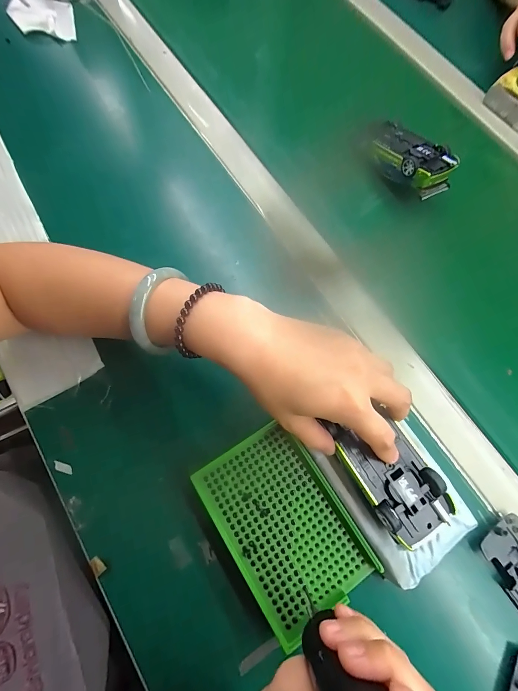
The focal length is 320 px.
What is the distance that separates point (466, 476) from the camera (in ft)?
0.95

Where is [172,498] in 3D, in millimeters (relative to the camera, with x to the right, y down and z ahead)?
(-73, 130, 268)

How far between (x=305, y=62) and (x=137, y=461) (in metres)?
0.83

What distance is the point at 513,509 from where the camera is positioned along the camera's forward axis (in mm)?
276

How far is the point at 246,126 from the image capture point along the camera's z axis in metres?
0.82

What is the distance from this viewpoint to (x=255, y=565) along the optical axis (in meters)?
0.24

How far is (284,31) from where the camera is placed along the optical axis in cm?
60.6

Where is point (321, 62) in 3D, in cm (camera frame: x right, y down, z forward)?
(13.4, -60.7, 67.7)

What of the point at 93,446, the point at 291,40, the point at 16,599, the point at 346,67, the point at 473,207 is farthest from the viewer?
the point at 346,67

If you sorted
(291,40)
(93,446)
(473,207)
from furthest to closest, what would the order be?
(291,40) > (473,207) > (93,446)

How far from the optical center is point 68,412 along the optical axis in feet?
0.93

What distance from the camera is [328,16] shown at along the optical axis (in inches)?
23.06

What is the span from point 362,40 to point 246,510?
33.37 inches

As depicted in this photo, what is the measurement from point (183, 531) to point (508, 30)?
68.5 cm

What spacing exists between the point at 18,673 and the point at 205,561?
12.6 centimetres

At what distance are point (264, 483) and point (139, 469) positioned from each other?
0.11m

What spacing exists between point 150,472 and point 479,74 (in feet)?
2.48

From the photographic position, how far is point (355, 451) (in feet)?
0.79

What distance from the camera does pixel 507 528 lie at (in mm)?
265

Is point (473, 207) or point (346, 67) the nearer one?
point (473, 207)

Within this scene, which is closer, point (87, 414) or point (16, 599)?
point (16, 599)

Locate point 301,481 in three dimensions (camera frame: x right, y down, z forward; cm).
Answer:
(3.6, 11.4, 26.5)
